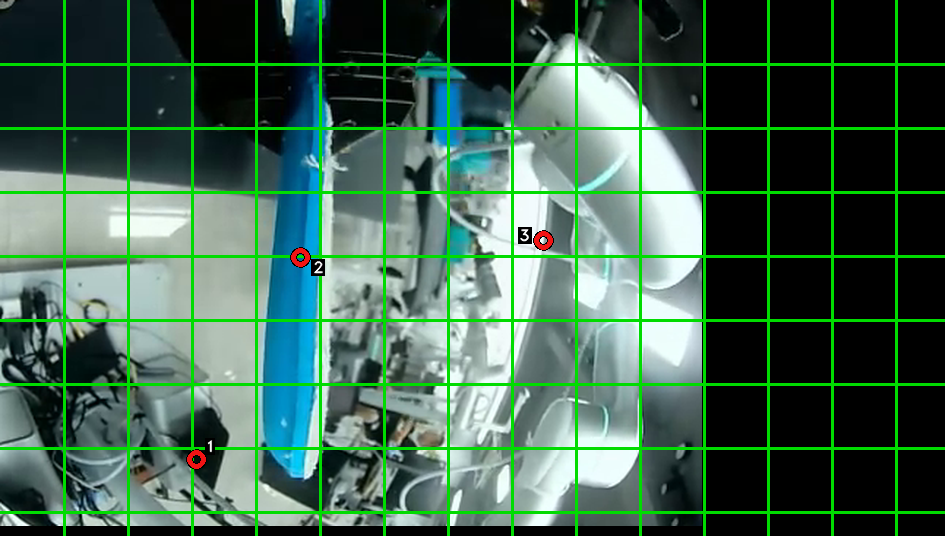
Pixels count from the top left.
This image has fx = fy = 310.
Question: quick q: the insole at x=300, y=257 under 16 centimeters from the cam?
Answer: yes

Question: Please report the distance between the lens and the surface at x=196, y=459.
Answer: 72 centimeters

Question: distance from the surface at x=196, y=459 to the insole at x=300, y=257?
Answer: 99 centimeters

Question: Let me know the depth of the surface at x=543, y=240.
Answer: 455 centimeters

